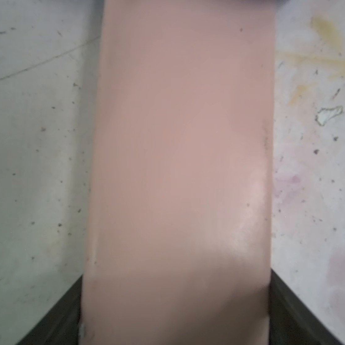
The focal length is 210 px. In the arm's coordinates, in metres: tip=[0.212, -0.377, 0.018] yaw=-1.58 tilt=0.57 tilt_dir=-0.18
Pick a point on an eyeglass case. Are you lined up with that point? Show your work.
Eyeglass case: pixel (179, 141)
Going straight down, the gripper lands at: (175, 272)
Gap right in the picture ≈ -0.001 m
Gap up in the picture ≈ 0.057 m
Picture right, in the arm's axes = (cos(yaw), sin(yaw)) = (cos(-1.58), sin(-1.58)) = (-0.009, -1.000)
Picture up, in the arm's axes = (-sin(yaw), cos(yaw)) = (1.000, -0.009)
Move = gap right · picture right + gap up · picture up = -0.001 · (-0.009, -1.000) + 0.057 · (1.000, -0.009) = (0.057, 0.000) m
Goal = tip + move = (0.212, -0.377) + (0.057, 0.000) = (0.269, -0.377) m
Length of the move = √(0.057² + 0.000²) = 0.057 m
Lined up (within 0.02 m)? 0.057 ≥ 0.02, so no
